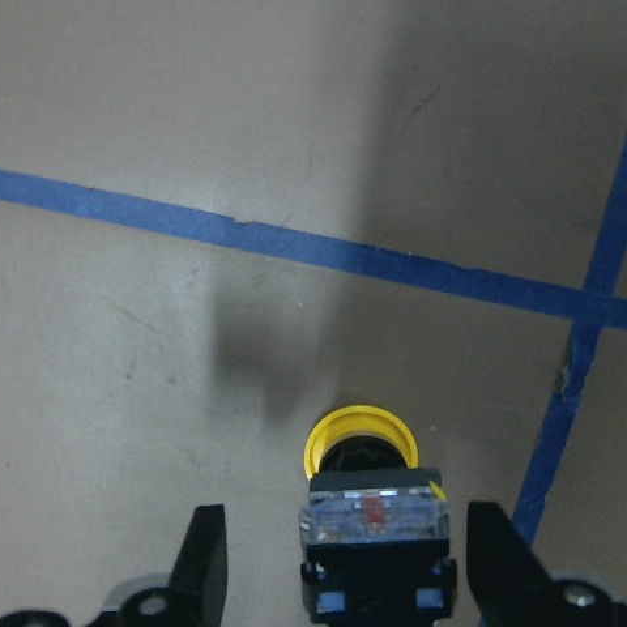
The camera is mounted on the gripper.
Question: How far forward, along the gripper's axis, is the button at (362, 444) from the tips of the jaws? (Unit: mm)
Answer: approx. 28 mm

